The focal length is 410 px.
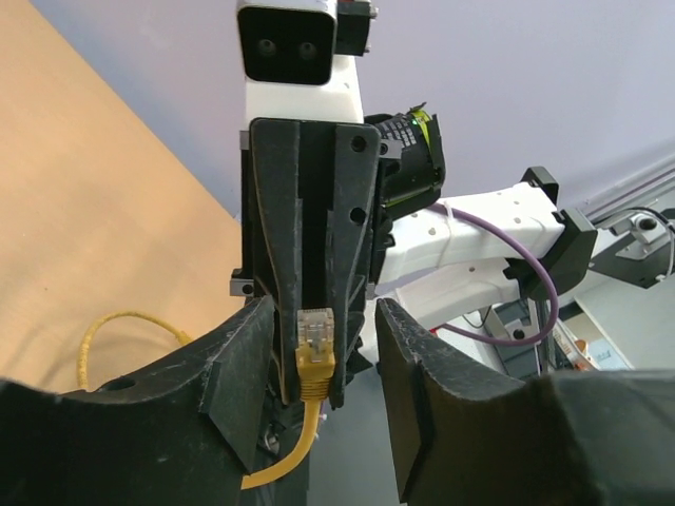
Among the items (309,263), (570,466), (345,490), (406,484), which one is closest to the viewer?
(570,466)

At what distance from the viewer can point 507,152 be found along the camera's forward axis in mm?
699

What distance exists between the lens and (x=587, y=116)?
26.21 inches

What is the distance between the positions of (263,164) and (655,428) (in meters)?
0.166

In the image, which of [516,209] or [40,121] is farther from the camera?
[40,121]

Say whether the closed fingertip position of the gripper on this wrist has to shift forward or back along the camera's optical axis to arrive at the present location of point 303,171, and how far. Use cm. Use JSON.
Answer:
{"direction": "forward", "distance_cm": 4.1}

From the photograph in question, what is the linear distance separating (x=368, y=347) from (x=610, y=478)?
455mm

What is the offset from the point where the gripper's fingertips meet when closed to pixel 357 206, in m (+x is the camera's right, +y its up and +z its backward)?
(0.013, 0.039, -0.031)

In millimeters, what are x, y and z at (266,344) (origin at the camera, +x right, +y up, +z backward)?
(-24, -27, -132)

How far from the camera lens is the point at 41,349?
1.027ft

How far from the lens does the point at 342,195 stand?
180 mm

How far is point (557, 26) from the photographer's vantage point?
23.17 inches

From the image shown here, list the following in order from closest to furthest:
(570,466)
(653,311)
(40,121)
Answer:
1. (570,466)
2. (40,121)
3. (653,311)

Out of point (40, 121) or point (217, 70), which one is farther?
point (217, 70)

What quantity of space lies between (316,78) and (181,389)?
0.550 ft

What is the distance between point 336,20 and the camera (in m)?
0.181

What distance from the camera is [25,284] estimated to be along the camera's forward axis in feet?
1.076

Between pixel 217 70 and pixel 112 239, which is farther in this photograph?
pixel 217 70

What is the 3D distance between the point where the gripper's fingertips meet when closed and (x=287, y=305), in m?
0.018

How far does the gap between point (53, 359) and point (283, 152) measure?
10.66 inches

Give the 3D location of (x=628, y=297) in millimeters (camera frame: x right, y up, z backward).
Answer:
(1591, -215, -2260)

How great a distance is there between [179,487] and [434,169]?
247mm

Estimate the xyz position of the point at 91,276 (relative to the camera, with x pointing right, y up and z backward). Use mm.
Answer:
(-236, -17, -388)

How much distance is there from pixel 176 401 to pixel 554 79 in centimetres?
73.3

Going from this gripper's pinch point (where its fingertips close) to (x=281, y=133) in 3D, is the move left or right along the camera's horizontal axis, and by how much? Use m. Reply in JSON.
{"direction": "left", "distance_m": 0.020}

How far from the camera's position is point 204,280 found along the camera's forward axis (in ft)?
1.780

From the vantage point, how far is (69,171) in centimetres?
43.0
